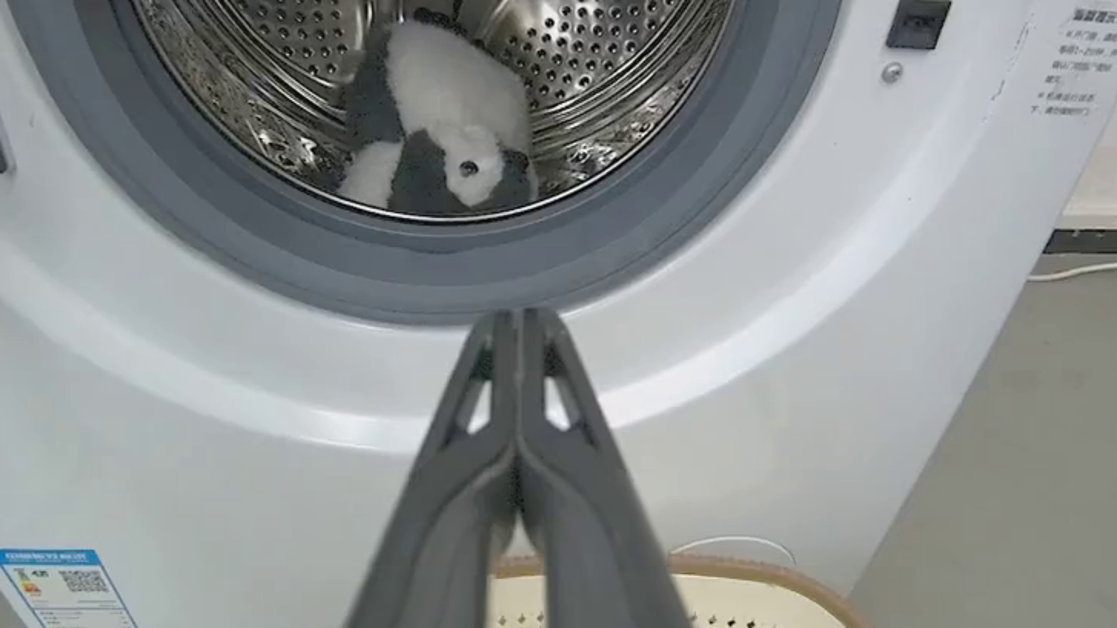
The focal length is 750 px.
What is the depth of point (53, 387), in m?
0.388
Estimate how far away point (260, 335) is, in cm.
40.0
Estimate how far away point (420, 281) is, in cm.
39.4
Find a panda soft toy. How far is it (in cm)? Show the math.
Location: (438, 114)
Edge pixels: (346, 112), (527, 112)
Span in pixels = 527 - 346 = 181 px
Actual span: about 14.1 cm
Depth = focal length * actual span / span in pixels = 750 * 14.1 / 181 = 58.4 cm
